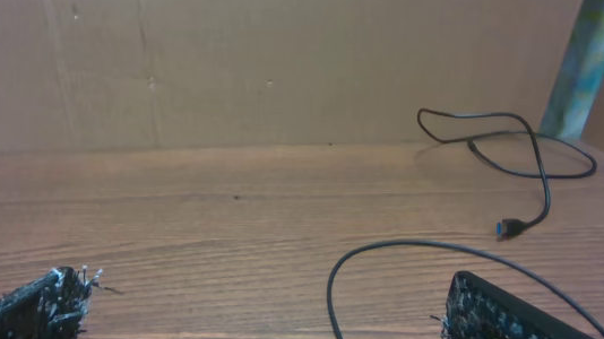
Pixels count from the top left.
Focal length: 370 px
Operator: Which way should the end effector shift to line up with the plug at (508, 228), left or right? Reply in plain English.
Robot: Confirmed: right.
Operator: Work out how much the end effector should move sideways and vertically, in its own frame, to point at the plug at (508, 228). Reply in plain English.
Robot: It's 261 mm right and 171 mm down.
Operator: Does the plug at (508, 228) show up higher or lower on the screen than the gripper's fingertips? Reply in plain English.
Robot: In the photo, the plug at (508, 228) appears higher than the gripper's fingertips.
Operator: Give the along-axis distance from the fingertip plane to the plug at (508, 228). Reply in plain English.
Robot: About 262 mm.
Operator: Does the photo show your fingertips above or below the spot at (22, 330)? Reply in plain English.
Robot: The fingertips appear above the spot at (22, 330) in the photo.
